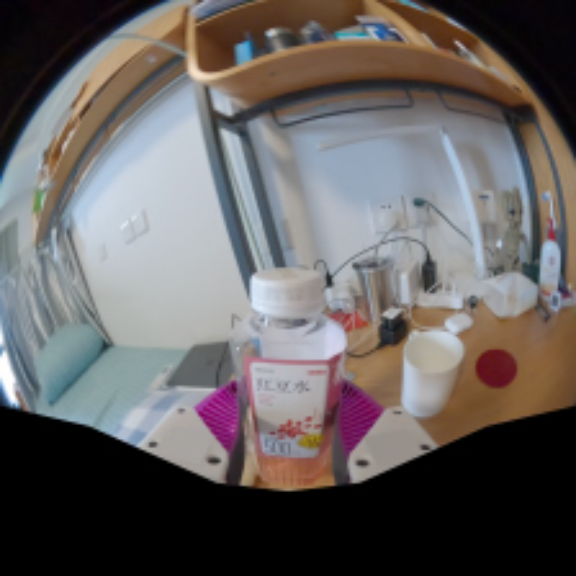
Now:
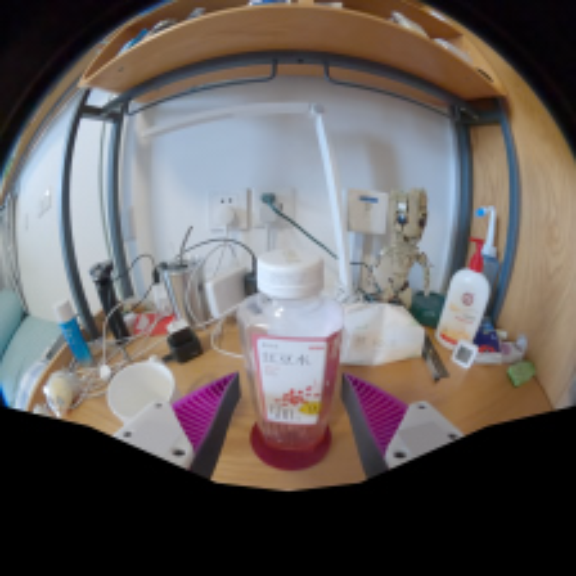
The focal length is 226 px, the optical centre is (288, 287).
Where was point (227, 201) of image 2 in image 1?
[387, 207]
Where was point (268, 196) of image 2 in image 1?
[419, 200]
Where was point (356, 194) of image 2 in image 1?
[477, 194]
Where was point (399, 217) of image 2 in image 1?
[510, 209]
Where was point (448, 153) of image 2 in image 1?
[512, 150]
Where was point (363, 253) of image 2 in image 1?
[485, 239]
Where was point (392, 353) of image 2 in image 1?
[523, 306]
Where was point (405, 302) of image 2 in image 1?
[519, 271]
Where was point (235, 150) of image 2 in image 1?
[382, 163]
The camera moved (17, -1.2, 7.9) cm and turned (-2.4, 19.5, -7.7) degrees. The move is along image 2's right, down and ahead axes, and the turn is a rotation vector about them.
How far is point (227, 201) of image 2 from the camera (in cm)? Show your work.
Match in image 1: (387, 207)
Lens distortion: too large to triangulate
Depth ≈ 33.8 cm
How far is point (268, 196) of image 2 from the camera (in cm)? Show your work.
Match in image 1: (419, 200)
Lens distortion: too large to triangulate
Depth ≈ 33.3 cm
